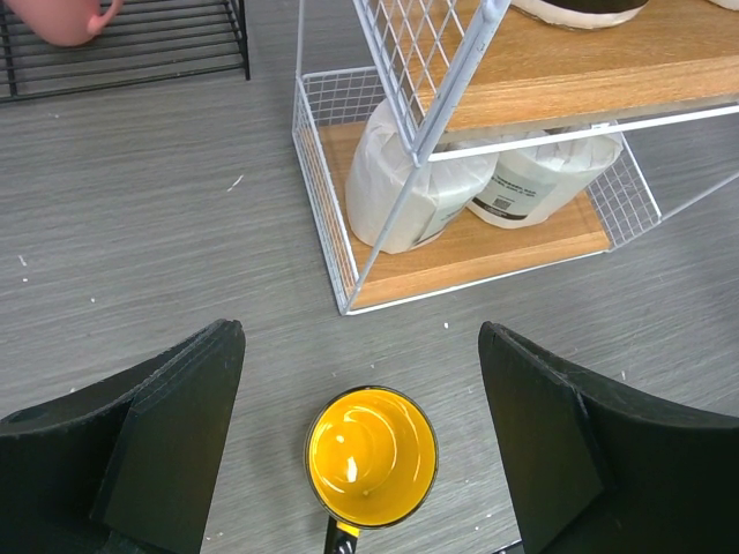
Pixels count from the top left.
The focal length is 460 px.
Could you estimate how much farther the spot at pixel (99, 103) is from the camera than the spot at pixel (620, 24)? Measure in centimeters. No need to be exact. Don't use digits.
Twenty centimetres.
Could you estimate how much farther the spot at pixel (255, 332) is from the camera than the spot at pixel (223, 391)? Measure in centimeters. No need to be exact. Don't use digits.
Twenty-six centimetres.
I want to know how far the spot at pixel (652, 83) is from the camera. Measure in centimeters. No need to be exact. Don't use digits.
Twenty-two centimetres.
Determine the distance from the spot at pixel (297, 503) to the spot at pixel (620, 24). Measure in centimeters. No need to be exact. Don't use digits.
Thirty-seven centimetres.
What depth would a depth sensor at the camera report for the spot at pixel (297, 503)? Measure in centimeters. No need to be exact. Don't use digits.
Thirty-five centimetres.
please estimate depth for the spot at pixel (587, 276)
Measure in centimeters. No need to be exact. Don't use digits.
Forty-seven centimetres.
